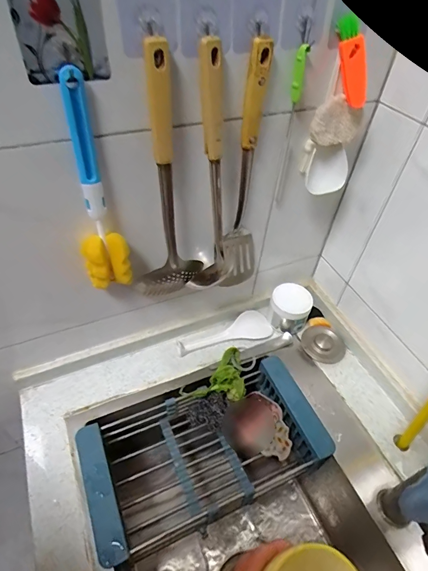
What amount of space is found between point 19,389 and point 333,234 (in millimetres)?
632

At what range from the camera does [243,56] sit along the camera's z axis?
0.40m

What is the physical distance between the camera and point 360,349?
68.7 centimetres

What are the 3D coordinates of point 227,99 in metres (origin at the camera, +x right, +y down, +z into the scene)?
(0.016, -0.217, 0.419)

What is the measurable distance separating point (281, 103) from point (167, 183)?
0.18m

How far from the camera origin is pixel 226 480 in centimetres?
61.4

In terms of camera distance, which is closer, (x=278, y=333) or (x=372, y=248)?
(x=372, y=248)

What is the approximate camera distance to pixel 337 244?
699 mm

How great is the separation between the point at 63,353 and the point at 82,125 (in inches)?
15.28

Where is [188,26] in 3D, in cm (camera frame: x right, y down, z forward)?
(-2.5, -25.5, 35.4)

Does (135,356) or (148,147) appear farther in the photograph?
(135,356)

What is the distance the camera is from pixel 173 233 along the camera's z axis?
48.2cm

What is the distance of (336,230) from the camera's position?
2.265 ft

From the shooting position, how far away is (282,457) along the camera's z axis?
62.7 cm

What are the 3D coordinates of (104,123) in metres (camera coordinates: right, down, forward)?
(-0.116, -0.170, 0.378)

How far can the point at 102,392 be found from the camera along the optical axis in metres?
0.62

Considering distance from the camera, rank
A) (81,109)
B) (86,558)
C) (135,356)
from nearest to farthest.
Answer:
(81,109) → (86,558) → (135,356)

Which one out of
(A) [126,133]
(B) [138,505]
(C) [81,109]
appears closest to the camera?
(C) [81,109]

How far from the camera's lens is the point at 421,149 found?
1.580ft

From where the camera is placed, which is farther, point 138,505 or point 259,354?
point 259,354

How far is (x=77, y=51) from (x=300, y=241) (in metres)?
0.48

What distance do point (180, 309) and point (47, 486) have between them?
33.5 cm

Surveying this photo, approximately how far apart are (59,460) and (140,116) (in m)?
0.50
